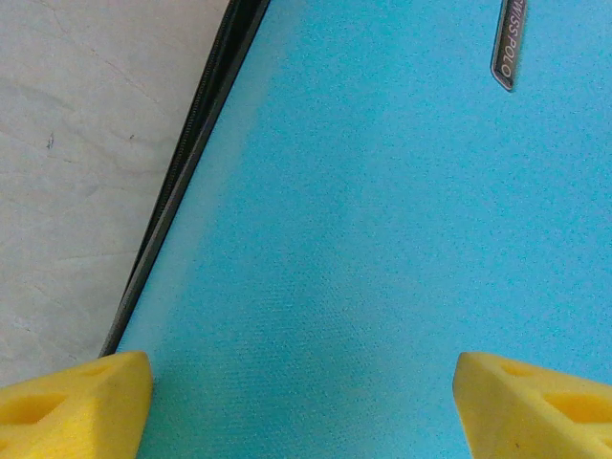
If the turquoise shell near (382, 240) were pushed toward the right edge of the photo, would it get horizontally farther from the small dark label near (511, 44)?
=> No.
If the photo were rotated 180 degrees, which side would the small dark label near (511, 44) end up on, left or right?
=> Left.
